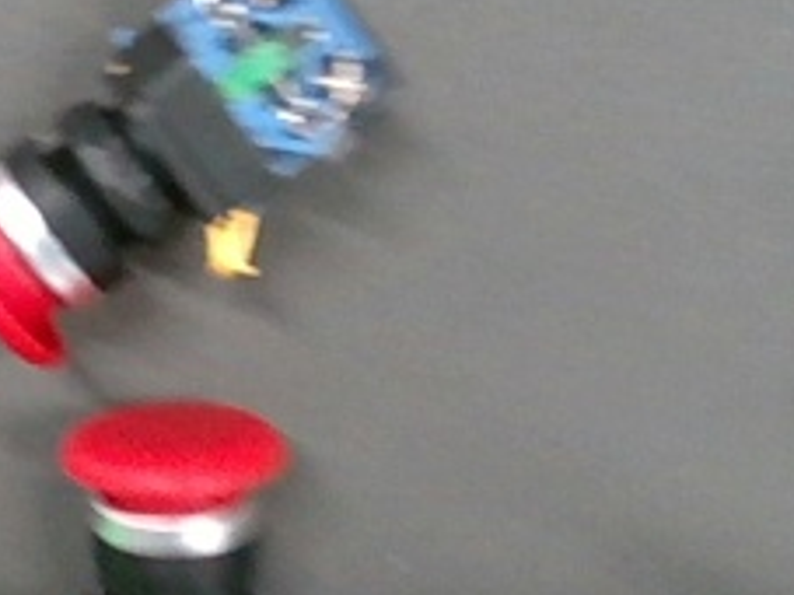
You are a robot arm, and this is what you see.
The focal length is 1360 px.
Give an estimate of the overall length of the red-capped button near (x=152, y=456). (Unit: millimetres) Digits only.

38

